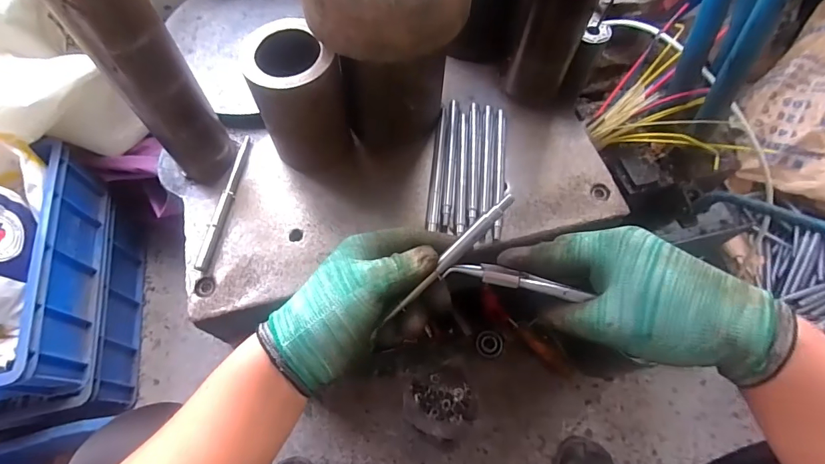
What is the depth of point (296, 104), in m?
0.41
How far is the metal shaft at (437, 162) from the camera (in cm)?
47.9
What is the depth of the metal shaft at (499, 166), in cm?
47.4
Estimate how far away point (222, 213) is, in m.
0.47
